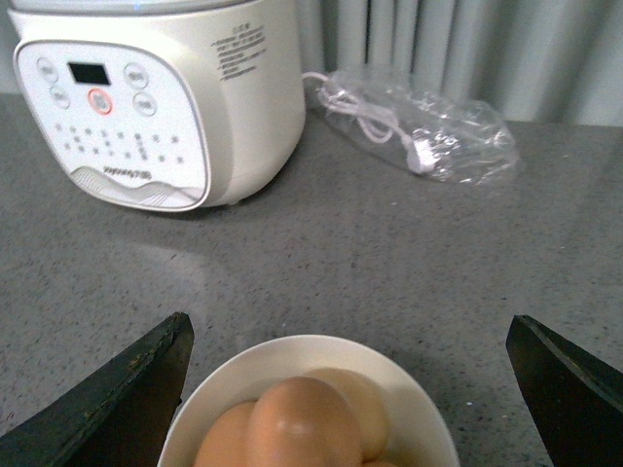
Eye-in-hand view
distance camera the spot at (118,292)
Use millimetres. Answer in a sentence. Along the camera's viewing axis, the spot at (118,292) is 289 millimetres out.
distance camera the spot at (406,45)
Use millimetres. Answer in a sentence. Along the camera's viewing axis, the spot at (406,45) is 463 millimetres out.
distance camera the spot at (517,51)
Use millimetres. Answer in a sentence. Along the camera's viewing axis, the spot at (517,51) is 460 millimetres out.
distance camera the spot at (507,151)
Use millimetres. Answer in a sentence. Along the camera's viewing axis, the spot at (507,151) is 374 millimetres out.
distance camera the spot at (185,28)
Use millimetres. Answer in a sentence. Along the camera's viewing axis, the spot at (185,28) is 243 millimetres out.
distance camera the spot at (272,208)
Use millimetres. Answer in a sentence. Along the camera's viewing axis, the spot at (272,208) is 364 millimetres out.
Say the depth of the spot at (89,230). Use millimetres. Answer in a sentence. The camera is separated from the spot at (89,230) by 349 millimetres.
